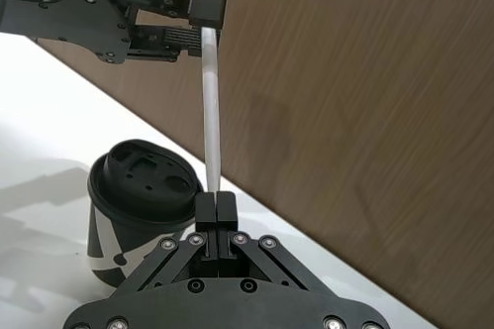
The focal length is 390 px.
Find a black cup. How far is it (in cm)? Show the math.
Pixel: (143, 186)
Endpoints: (88, 238), (185, 161)
Size in pixels = √((185 - 88)² + (238 - 161)²) = 124 px
Real size ≈ 9.5 cm
Depth = focal length × real size / size in pixels = 390 × 9.5 / 124 = 29.9 cm
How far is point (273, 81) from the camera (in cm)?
44.3
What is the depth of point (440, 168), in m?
0.359
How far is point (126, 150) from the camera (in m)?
0.305
